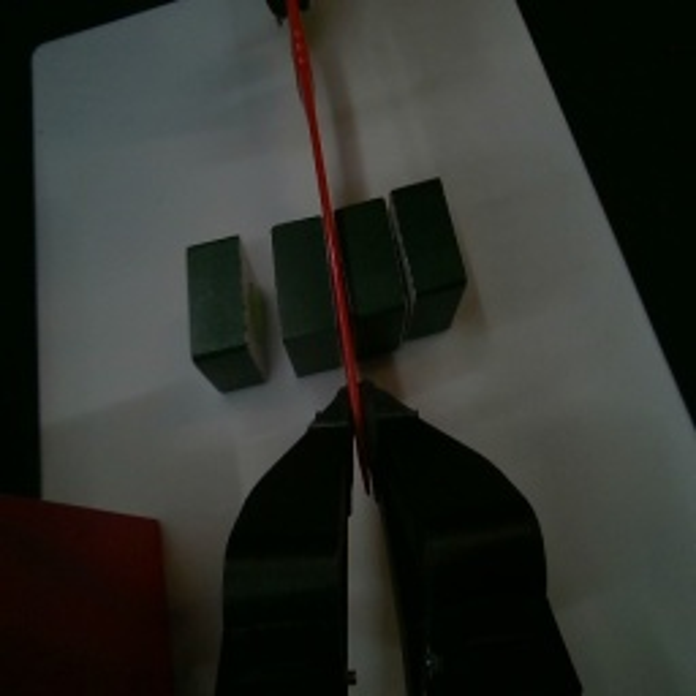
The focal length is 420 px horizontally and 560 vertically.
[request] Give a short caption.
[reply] A black gripper holds a thin red object over a row of dark green blocks on a white board.
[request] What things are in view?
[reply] Dark green blocks, thin red object, black gripper, white board, red item in the corner
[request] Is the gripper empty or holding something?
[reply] The gripper is closed on something and holding it.
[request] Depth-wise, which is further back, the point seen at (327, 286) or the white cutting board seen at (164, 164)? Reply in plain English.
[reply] The white cutting board.
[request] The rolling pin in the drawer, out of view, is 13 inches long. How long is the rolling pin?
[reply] 13 inches
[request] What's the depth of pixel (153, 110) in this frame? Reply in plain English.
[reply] It's about 230 mm away.
